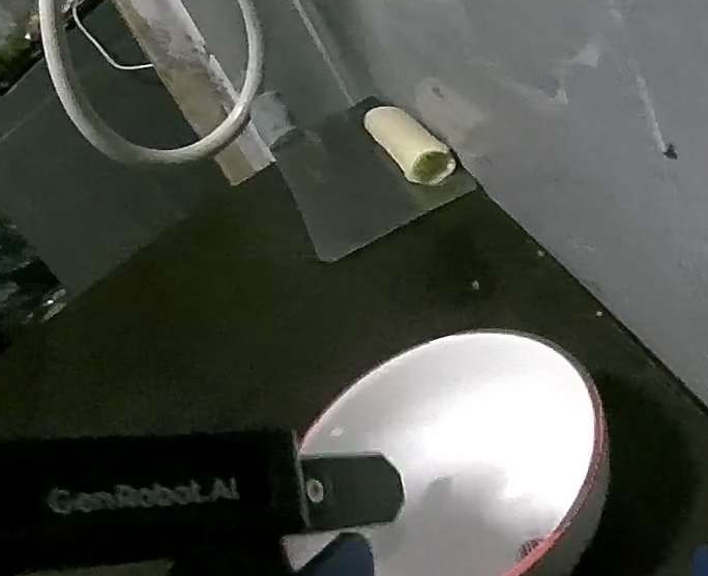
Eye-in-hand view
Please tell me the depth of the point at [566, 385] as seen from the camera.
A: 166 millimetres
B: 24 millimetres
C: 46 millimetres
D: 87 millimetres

A

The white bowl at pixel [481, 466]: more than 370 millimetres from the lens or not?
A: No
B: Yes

A

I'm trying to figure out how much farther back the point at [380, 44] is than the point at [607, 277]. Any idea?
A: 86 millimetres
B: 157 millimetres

B

